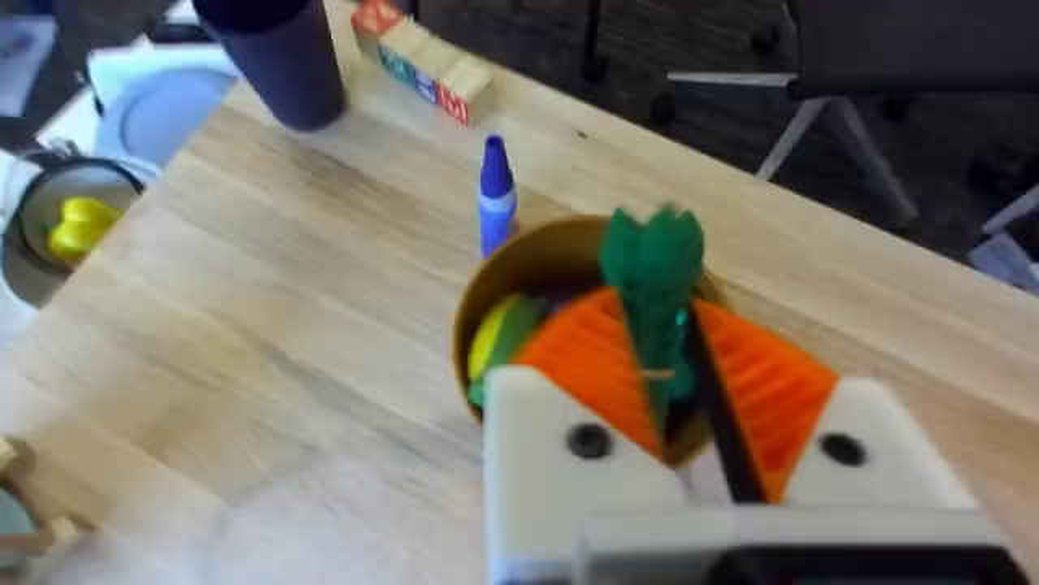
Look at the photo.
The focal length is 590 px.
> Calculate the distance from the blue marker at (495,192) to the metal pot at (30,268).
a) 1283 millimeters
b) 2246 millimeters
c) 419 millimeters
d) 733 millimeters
c)
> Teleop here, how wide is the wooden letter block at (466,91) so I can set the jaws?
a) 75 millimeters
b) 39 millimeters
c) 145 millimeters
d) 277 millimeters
b)
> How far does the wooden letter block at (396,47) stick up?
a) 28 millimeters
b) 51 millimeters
a)
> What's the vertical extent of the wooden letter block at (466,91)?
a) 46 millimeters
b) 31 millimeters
b)
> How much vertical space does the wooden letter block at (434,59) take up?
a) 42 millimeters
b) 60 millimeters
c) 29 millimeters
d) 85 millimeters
c)
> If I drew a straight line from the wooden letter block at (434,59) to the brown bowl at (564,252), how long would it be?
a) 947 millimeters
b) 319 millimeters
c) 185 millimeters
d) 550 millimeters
c)
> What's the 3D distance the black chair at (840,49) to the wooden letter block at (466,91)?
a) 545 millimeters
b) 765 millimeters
b)
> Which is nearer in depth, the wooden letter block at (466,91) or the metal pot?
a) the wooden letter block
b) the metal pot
a)
